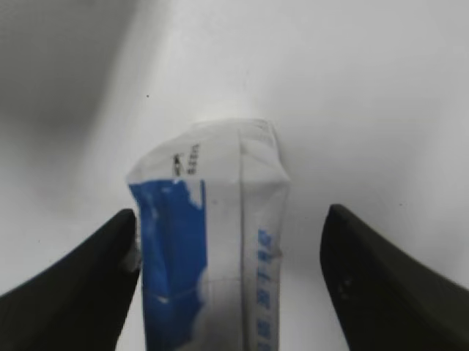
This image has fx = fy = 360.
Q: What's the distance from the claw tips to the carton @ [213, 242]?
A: Approximately 3.8 centimeters.
